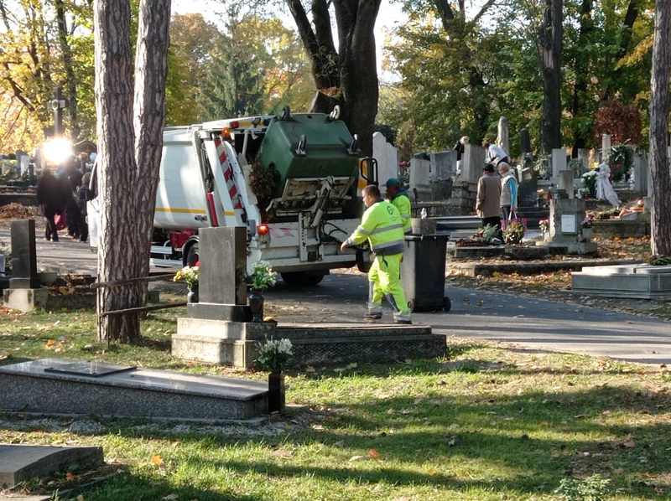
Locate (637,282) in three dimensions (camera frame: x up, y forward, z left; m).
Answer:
(-0.51, 15.61, -4.75)

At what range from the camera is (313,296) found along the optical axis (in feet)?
55.1

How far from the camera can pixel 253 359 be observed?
9648mm

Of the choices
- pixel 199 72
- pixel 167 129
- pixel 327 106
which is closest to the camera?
pixel 167 129

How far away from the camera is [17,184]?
46.7 m

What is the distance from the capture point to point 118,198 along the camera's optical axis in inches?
437

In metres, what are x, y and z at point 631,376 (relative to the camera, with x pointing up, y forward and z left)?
(-1.14, 8.95, -2.67)

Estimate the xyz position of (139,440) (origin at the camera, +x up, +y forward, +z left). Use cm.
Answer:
(-134, 699, 138)

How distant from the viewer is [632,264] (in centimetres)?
1827

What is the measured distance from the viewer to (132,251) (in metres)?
11.2

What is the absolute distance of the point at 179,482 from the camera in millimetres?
5836

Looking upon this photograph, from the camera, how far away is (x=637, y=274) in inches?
615

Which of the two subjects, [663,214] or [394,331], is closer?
[394,331]

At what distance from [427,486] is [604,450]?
4.66ft

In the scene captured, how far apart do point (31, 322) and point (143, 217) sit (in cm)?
288

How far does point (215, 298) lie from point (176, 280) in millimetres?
2050

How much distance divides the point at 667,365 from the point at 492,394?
2269 millimetres

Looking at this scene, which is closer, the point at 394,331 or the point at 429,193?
the point at 394,331

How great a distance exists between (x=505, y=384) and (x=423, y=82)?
41.6 metres

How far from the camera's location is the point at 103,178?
11180 millimetres

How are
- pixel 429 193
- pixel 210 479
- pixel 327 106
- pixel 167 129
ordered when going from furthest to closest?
pixel 429 193 > pixel 327 106 > pixel 167 129 > pixel 210 479

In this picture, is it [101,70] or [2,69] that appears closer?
[101,70]

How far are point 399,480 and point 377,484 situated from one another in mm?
164
